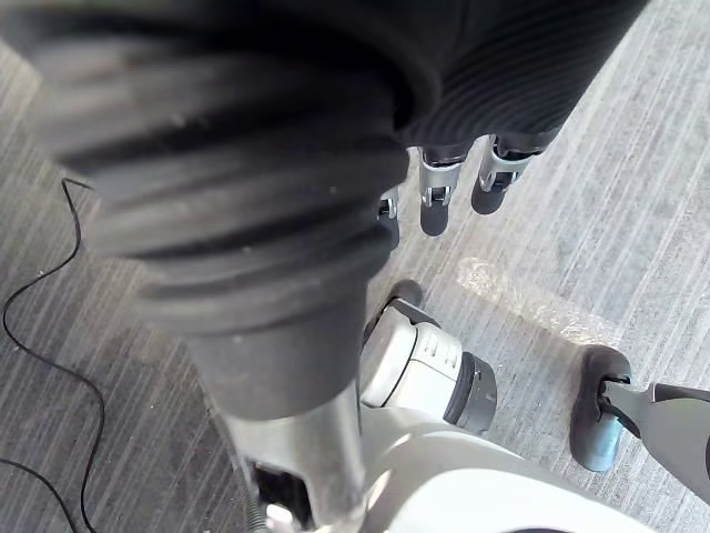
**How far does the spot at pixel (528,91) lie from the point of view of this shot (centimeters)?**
In camera coordinates, the spot at pixel (528,91) has a depth of 8.7 centimeters.

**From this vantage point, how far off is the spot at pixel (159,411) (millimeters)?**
The estimated depth of the spot at pixel (159,411) from the camera is 631 millimeters.

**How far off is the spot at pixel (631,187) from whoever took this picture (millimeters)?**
In camera coordinates, the spot at pixel (631,187) has a depth of 584 millimeters.

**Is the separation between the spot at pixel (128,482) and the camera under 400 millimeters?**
no

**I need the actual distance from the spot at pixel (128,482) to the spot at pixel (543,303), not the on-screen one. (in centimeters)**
Measured point to point, the spot at pixel (128,482) and the spot at pixel (543,303) are 83.8 centimeters apart.

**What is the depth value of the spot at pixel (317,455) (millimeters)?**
From the viewpoint of this photo, the spot at pixel (317,455) is 71 millimeters away.

